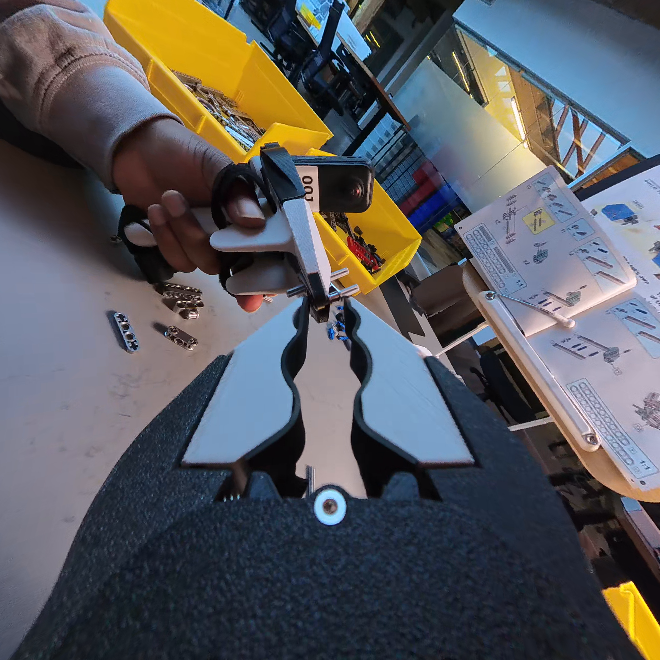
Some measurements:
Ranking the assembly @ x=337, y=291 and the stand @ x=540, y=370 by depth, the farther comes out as the stand.
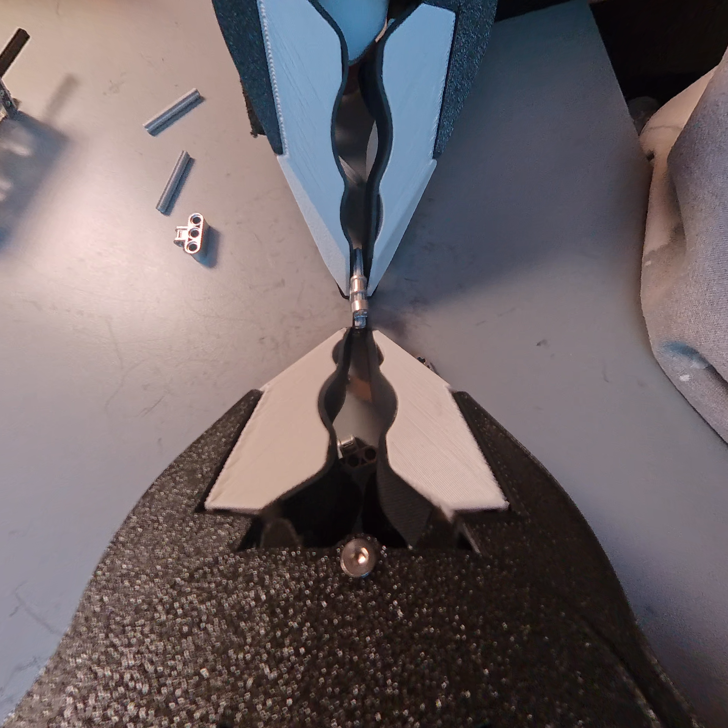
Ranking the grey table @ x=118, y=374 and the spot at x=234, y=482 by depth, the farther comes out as the grey table @ x=118, y=374.
